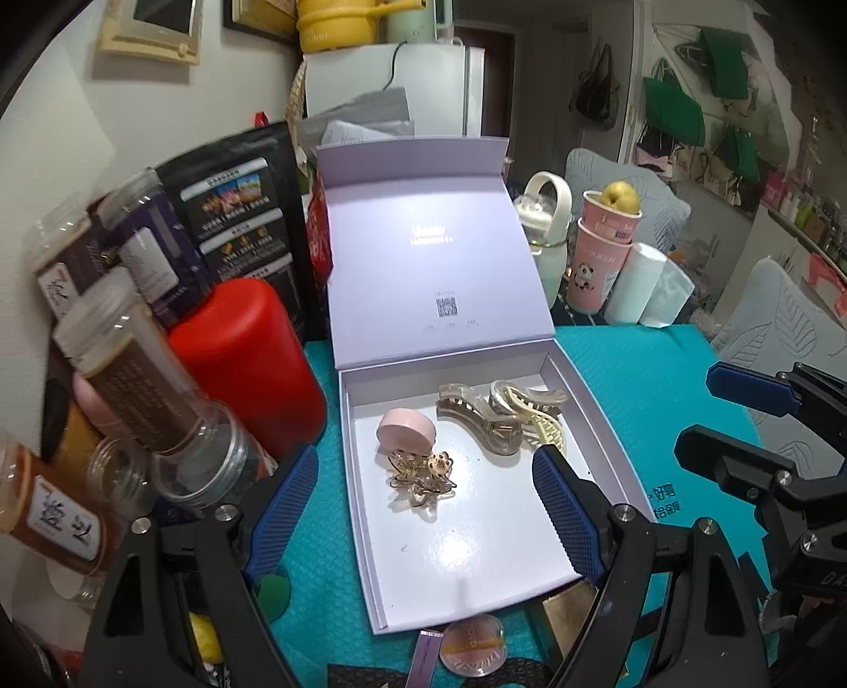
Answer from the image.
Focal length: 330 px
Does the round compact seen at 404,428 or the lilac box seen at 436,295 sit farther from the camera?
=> the lilac box
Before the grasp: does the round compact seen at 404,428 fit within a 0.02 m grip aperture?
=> nope
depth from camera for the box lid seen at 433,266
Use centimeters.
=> 32.3 cm
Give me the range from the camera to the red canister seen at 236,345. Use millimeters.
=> 196 mm
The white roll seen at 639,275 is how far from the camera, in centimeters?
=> 37.4 cm
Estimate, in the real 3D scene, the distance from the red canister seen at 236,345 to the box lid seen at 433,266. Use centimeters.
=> 20.6 cm
